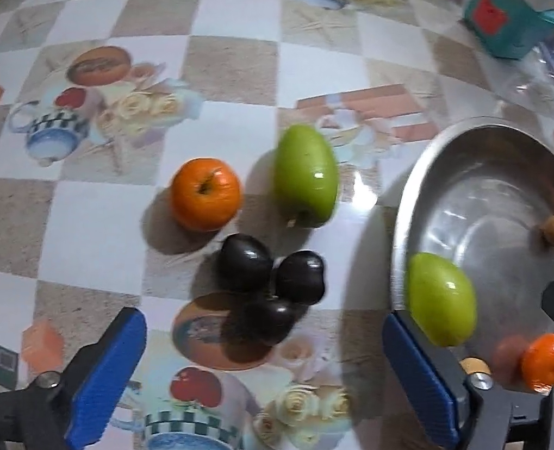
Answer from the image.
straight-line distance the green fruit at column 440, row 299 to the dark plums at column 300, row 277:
2.8 in
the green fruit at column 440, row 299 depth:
5.8 in
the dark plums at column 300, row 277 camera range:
6.1 in
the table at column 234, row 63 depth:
8.3 in
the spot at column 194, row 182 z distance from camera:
6.0 in
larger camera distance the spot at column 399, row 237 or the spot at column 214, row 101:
The spot at column 214, row 101
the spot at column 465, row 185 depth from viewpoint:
8.1 in
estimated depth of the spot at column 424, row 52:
9.5 in
